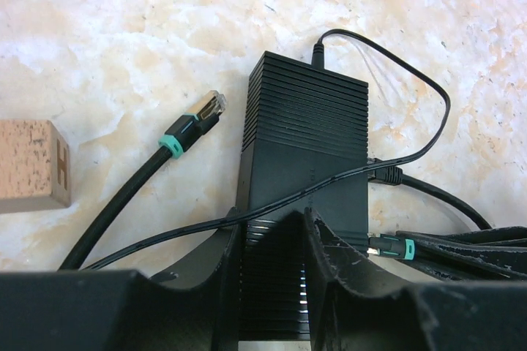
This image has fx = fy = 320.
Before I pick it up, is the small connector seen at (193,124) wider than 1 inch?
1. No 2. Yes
1.
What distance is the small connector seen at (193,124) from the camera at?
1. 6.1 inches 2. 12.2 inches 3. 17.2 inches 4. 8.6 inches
1.
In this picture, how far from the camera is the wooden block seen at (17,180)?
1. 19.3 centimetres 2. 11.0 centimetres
2.
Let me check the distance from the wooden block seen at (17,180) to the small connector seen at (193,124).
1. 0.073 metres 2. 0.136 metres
1.
